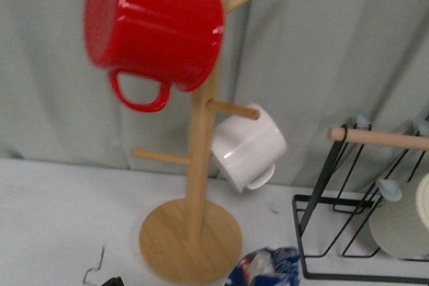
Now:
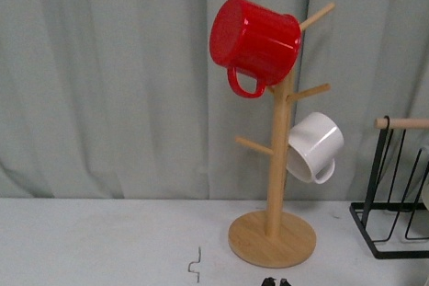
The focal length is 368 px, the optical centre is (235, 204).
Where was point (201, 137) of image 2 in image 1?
[112, 107]
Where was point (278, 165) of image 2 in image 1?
[196, 176]
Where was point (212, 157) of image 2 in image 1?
[127, 132]
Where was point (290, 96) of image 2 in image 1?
[213, 100]
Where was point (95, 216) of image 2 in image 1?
out of view
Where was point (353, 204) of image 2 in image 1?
[296, 197]
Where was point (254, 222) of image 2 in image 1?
[175, 216]
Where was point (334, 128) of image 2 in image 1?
[275, 131]
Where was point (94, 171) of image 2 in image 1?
out of view
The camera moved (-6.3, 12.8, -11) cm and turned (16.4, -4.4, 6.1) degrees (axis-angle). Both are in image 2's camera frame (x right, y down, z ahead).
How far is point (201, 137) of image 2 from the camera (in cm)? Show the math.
Match in image 1: (112, 107)
Lens distortion: small
Without the rotation = (112, 107) rotated by (-16.4, 4.4, -6.1) degrees = (142, 227)
Shift in y = 227 - 137 = 90 px
Pixels from centre = 227 - 204 = 23 px
Depth = (focal length * move down - pixels from centre * move ahead) / shift = (368 * 12.8 - 23 * (-11)) / 90 = (4710.4 - (-253)) / 90 = 4963.4 / 90 = 55.1 cm
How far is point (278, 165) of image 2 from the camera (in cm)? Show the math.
Match in image 1: (196, 176)
Lens distortion: small
Without the rotation = (196, 176) rotated by (-16.4, 4.4, -6.1) degrees = (227, 285)
Shift in y = 285 - 165 = 120 px
Pixels from centre = 285 - 204 = 81 px
Depth = (focal length * move down - pixels from centre * move ahead) / shift = (368 * 12.8 - 81 * (-11)) / 120 = (4710.4 - (-891)) / 120 = 5601.4 / 120 = 46.7 cm
